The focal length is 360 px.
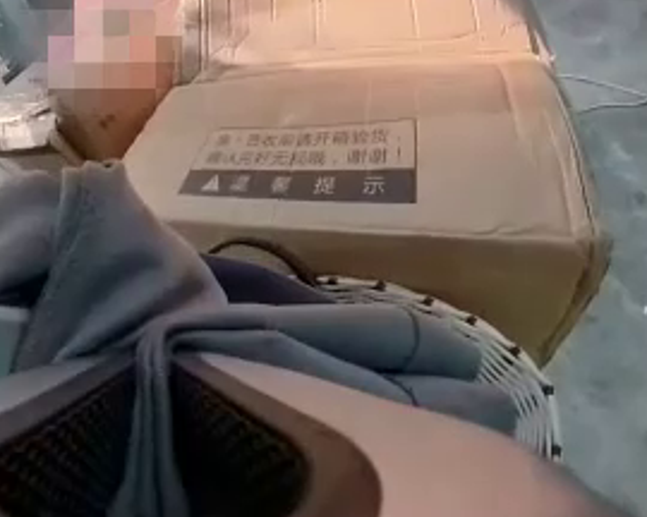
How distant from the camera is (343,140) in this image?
39.0 cm

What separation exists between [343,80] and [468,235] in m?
0.277

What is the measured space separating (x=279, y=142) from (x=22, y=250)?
347mm

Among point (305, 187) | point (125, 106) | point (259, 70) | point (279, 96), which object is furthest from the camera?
point (125, 106)

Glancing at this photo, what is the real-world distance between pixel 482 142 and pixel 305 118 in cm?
19.5

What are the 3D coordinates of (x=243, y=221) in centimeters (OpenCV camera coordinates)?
(-7.5, -3.5, 34.7)

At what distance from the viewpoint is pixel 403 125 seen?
0.388m

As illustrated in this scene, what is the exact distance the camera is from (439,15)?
451mm

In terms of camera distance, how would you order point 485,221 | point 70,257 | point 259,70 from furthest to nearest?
point 259,70 > point 485,221 > point 70,257

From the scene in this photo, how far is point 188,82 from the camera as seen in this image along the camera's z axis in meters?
0.546

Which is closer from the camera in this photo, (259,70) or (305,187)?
(305,187)

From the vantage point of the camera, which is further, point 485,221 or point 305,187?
point 305,187

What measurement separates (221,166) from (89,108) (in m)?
0.332

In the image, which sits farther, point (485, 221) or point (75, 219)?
point (485, 221)

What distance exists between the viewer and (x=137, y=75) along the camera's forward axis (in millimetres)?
604

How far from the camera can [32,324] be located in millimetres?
86

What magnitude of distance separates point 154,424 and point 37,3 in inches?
83.75

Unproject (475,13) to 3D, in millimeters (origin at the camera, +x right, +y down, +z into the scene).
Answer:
(227, -300, 440)

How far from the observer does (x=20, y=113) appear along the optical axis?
495 millimetres

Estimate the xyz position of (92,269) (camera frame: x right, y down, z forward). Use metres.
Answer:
(-0.072, 0.006, 0.101)

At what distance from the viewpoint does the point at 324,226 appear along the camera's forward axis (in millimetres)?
329

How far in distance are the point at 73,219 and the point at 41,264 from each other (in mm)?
19

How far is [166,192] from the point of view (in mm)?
388
